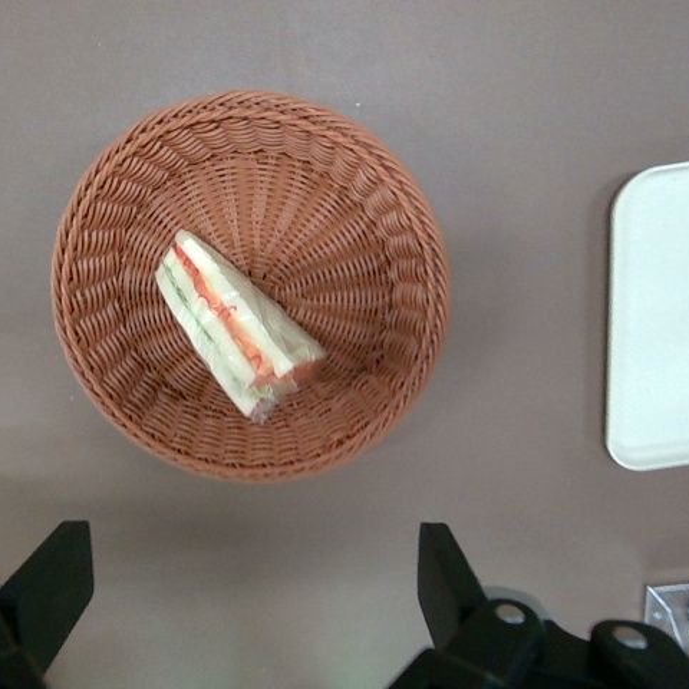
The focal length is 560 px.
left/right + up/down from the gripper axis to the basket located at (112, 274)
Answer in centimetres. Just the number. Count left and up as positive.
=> (13.6, 6.6)
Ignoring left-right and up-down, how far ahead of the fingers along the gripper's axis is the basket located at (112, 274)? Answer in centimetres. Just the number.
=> 29.5
